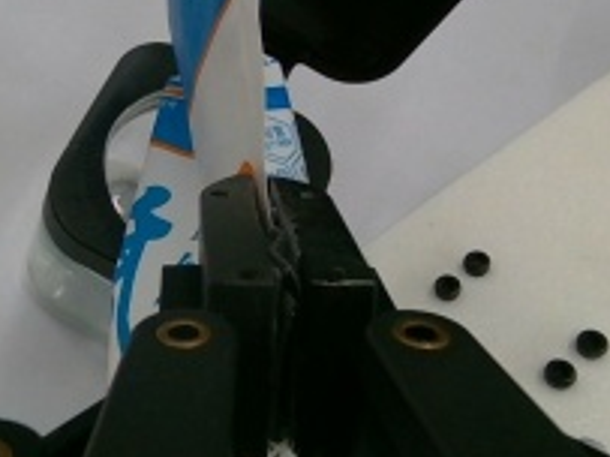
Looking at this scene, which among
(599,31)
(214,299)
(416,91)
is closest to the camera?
(214,299)

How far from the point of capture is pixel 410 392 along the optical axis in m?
0.068

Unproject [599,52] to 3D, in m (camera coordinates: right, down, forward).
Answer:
(0.180, -0.110, 0.439)

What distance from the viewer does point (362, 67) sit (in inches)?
7.95

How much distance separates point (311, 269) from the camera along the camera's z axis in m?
0.084

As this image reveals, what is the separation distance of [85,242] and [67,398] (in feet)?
0.284

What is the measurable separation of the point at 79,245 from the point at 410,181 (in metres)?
0.201

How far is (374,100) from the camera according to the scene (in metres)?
0.339

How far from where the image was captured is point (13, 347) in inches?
8.57

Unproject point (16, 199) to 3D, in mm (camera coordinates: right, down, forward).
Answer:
(-111, -11, 237)

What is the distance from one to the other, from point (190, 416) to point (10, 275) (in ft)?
0.630

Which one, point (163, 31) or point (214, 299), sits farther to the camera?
point (163, 31)

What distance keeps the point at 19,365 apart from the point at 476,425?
0.635ft

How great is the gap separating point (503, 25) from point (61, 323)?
0.311 metres

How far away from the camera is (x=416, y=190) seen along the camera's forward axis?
0.329 meters

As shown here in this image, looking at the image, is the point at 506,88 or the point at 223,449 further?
the point at 506,88

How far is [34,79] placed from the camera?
25.8cm

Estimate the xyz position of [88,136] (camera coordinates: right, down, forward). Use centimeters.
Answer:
(-5.9, -2.5, 17.2)

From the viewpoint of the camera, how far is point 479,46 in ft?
1.280

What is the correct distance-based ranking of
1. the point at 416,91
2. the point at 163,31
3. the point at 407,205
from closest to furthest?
the point at 163,31 → the point at 407,205 → the point at 416,91

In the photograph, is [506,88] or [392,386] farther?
[506,88]

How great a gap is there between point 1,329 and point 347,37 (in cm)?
15.2

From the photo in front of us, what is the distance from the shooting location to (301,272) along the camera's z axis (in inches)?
3.35
